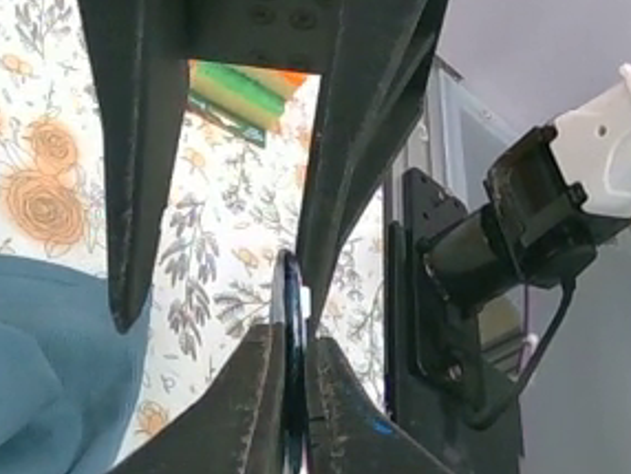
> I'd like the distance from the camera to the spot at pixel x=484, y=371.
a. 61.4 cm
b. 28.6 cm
a. 61.4 cm
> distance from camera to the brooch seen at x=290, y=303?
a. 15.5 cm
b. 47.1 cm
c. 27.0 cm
a. 15.5 cm
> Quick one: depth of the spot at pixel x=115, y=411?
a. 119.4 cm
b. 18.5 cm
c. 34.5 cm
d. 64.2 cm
c. 34.5 cm
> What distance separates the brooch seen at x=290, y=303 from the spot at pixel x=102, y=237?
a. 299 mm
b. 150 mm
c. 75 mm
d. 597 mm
a. 299 mm
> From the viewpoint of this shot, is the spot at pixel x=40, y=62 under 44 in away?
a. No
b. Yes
b. Yes
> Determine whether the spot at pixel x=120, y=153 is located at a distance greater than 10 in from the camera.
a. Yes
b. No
b. No
